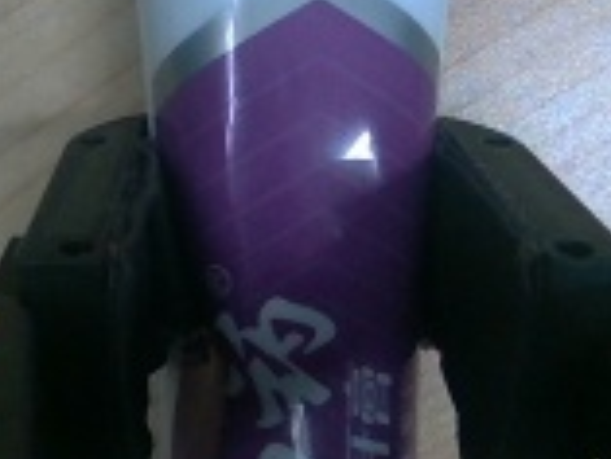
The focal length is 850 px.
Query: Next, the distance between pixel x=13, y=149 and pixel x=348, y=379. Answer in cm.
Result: 5.1 cm
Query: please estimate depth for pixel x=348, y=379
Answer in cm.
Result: 8.7 cm
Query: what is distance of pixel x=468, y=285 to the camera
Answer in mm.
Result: 81 mm
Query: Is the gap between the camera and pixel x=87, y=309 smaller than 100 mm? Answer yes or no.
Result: Yes
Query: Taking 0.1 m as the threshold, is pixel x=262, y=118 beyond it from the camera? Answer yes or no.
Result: No
